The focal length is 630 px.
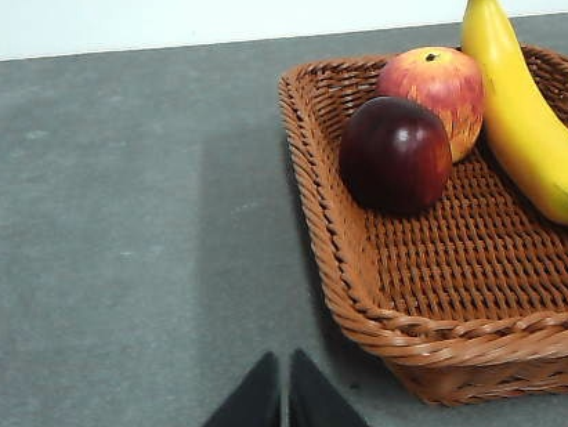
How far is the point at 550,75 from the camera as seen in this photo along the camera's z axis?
0.416m

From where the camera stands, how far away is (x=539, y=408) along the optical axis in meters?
0.256

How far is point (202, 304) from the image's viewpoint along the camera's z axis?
32.2 cm

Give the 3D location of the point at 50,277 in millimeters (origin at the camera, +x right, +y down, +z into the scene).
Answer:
(-130, 35, 349)

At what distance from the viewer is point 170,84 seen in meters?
0.598

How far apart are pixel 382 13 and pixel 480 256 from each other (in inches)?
17.38

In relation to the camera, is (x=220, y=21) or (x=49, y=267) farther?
(x=220, y=21)

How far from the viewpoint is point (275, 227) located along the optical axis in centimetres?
37.8

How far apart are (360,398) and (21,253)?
0.220 m

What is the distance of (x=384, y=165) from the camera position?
1.103ft

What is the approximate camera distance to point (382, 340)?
0.688 feet

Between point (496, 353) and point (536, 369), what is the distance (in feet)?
0.148

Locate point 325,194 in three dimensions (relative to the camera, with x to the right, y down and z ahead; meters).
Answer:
(0.019, -0.009, 0.287)

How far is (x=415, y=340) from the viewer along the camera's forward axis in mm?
208

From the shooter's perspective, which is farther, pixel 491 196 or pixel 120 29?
pixel 120 29

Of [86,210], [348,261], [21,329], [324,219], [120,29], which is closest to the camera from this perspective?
[348,261]

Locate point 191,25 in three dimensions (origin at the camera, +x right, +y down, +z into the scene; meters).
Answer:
(-0.100, -0.203, 0.679)

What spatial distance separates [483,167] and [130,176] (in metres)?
0.239

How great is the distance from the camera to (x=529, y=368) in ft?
0.776

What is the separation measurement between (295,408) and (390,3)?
65.5 cm

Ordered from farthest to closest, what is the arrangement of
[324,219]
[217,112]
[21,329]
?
[217,112] → [21,329] → [324,219]

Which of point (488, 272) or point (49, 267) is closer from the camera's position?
point (488, 272)

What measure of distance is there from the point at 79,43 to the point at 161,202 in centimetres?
34.7
